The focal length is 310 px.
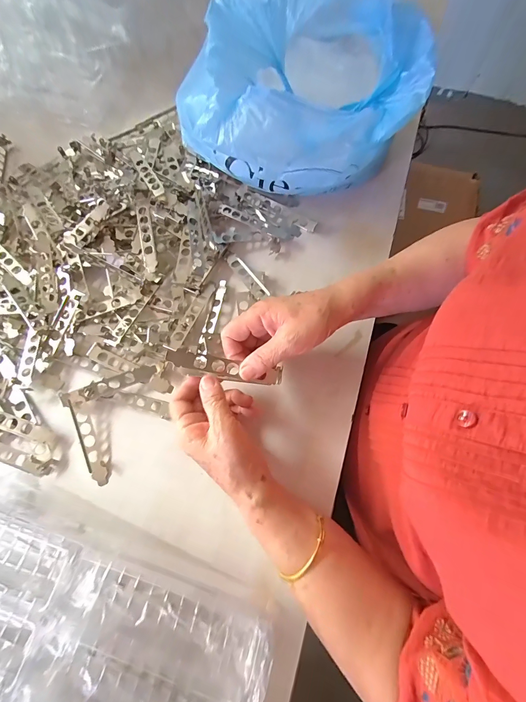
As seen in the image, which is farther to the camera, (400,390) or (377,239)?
(377,239)

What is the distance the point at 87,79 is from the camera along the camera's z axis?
55.4 centimetres

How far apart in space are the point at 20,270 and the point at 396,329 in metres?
0.555

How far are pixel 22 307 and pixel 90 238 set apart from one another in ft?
0.442

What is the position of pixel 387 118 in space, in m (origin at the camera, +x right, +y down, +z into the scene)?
(0.158, -0.297, 0.399)

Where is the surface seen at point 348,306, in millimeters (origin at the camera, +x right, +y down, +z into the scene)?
(88, -46, 324)

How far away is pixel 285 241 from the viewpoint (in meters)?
0.470

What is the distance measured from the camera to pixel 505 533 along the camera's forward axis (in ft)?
0.559

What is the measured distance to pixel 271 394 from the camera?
39.8cm

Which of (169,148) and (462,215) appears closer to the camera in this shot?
(169,148)

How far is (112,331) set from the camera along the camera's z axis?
41.3cm

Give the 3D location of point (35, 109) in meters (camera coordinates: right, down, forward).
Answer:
(-0.393, -0.417, 0.542)

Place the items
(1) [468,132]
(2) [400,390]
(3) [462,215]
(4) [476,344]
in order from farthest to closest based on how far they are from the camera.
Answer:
1. (1) [468,132]
2. (3) [462,215]
3. (2) [400,390]
4. (4) [476,344]

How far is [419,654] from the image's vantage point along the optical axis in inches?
9.89

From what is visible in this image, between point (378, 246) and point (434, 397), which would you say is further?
point (378, 246)

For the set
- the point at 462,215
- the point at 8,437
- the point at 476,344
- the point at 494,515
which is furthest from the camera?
the point at 462,215

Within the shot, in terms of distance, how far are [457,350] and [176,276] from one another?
0.351 meters

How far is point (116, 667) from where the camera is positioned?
0.261 meters

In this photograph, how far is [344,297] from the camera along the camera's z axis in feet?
1.067

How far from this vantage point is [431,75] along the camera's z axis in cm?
39.3

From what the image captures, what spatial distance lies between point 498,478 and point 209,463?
9.07 inches

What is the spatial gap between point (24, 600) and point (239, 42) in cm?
62.2

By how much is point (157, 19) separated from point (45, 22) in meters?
0.199
